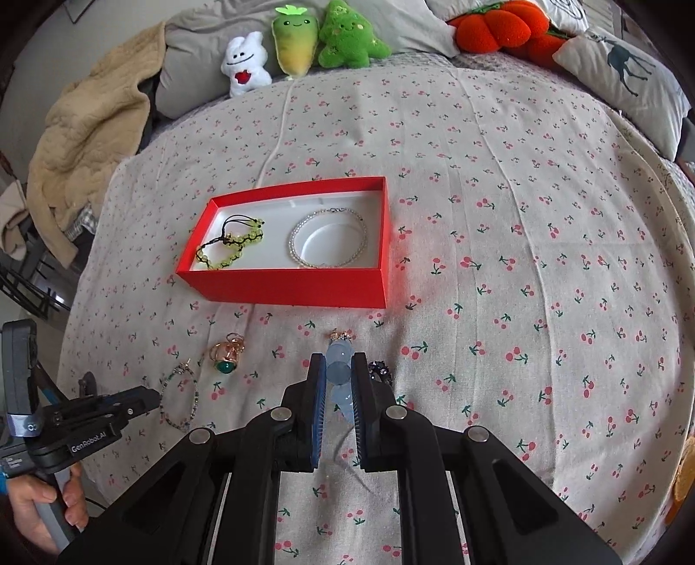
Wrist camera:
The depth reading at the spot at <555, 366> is 0.147 m.
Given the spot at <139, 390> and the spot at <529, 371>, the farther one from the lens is the spot at <139, 390>.
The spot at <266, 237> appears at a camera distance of 0.226 m.
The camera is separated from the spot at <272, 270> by 0.179 m.
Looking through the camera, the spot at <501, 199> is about 0.222 m away.
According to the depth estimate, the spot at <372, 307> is 0.209 m from the camera.
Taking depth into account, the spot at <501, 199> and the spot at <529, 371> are 0.169 m apart.
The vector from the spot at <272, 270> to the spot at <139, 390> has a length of 0.168 m.
